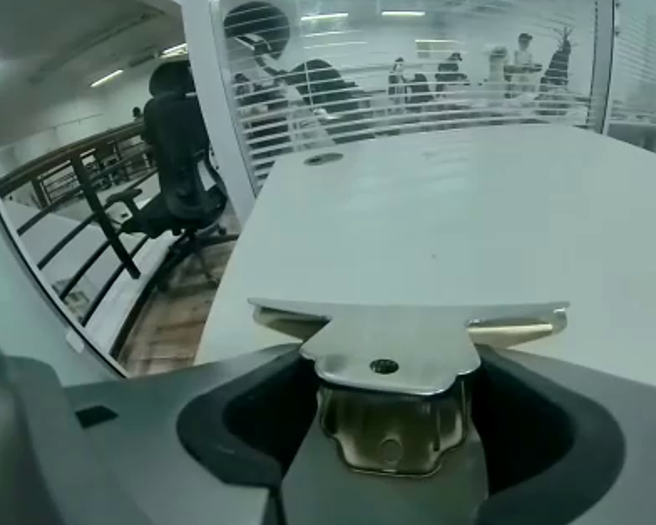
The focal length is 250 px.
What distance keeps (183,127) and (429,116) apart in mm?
1201

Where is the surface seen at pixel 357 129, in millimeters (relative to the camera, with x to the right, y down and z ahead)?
(54, -282, 490)

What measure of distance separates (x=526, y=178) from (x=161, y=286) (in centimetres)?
197.9

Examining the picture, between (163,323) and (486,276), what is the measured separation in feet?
5.588

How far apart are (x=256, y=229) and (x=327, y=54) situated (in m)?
0.406

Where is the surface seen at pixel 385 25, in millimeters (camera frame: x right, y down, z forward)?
(91, -473, 367)

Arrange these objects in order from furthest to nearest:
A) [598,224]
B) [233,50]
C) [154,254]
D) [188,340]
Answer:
[154,254] > [188,340] > [233,50] > [598,224]

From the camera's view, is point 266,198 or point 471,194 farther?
point 266,198

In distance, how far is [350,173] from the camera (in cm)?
33.6

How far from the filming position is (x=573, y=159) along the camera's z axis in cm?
25.9

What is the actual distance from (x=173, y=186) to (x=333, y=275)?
1.392 m

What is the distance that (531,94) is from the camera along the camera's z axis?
42.5cm

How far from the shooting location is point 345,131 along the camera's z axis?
0.491 m

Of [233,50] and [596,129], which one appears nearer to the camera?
[233,50]

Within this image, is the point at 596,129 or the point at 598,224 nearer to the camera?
the point at 598,224

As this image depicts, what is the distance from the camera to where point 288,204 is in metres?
0.284

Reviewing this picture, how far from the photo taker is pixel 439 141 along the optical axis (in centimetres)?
40.6

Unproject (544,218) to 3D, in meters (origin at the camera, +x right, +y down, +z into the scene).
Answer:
(0.194, -0.035, 0.173)

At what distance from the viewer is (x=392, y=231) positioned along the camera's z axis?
0.206 meters

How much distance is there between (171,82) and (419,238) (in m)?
1.379

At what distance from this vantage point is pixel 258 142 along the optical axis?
49.9cm

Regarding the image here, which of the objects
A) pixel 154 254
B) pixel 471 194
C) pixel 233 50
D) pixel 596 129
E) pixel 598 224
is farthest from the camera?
pixel 154 254

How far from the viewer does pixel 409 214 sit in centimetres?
22.2
